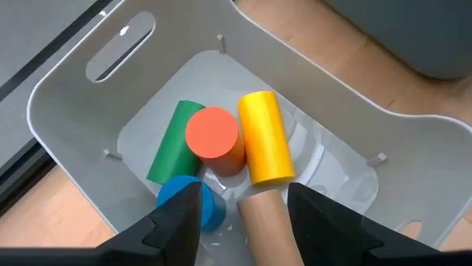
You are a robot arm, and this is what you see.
A list of the two items meant to run from right to left was accidentally written left to right. Which item heads that mistaken list, the green cylinder at pixel (170,147) or the tan cylinder at pixel (272,241)?
the green cylinder
If the gripper visits the green cylinder at pixel (170,147) and then comes home, is the homeward part of the trip rightward as seen from the wrist camera?
yes
If one arm comes in from the left edge of the photo and another from the right, which arm is nearer to the tray at pixel (61,108), right or left?
left
